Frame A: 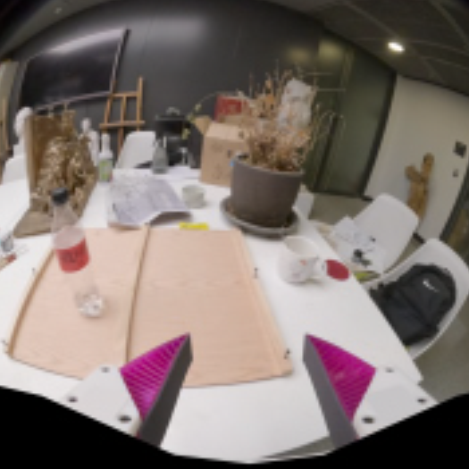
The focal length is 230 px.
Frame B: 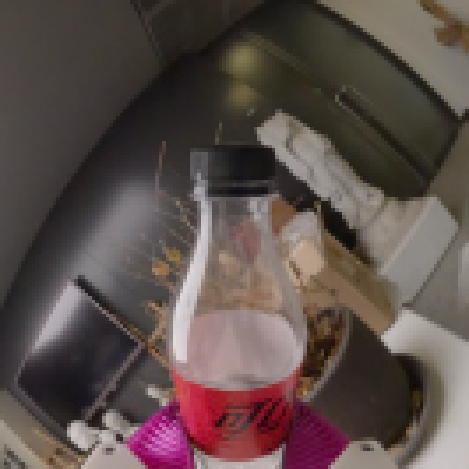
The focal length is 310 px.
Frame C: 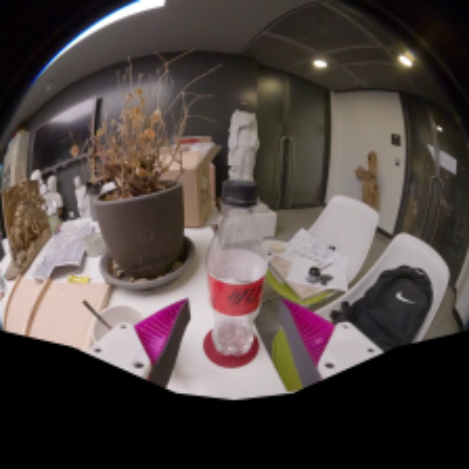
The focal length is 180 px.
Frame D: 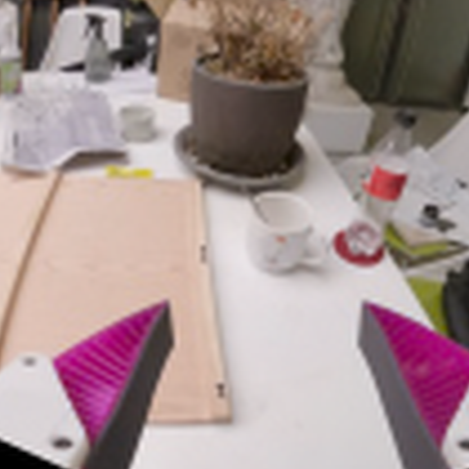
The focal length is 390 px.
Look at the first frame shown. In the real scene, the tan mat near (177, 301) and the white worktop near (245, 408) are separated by 25 centimetres, point to point.
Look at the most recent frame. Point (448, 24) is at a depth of 289 centimetres.
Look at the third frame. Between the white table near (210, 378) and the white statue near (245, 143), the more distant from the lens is the white statue.
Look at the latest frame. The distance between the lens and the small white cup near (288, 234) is 51 centimetres.
